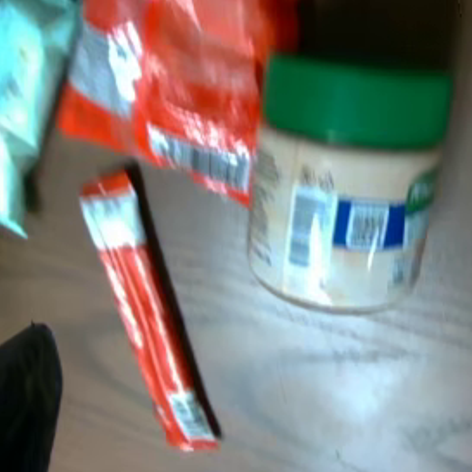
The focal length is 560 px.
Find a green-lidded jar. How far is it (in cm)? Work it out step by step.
Pixel: (346, 189)
Opposite edges: (327, 309), (362, 67)
Apparent span = √((362 − 327)² + (309 − 67)²) = 245 px
True span ≈ 8.0 cm
Depth = focal length × true span ÷ apparent span = 560 × 8.0 ÷ 245 = 18.3 cm
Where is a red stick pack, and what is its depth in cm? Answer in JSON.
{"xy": [147, 308], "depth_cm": 27.8}
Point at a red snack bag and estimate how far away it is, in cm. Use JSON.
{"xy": [192, 25], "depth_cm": 20.6}
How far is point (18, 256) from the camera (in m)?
0.30
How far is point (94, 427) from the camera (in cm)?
32.2
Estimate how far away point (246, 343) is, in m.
0.28
